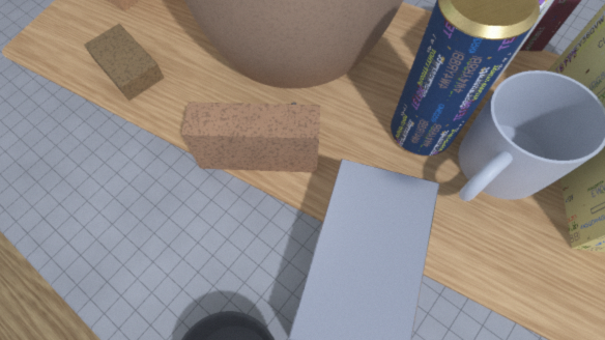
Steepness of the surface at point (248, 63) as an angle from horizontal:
75°
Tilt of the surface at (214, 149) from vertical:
0°
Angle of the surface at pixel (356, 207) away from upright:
90°
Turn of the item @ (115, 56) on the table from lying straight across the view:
48°
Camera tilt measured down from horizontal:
63°
